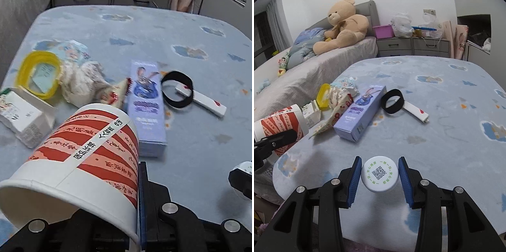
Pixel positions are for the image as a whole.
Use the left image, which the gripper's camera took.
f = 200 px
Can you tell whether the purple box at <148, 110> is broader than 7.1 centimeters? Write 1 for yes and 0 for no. 0
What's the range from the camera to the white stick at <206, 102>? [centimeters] 28.9
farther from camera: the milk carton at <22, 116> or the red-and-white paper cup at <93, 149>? milk carton
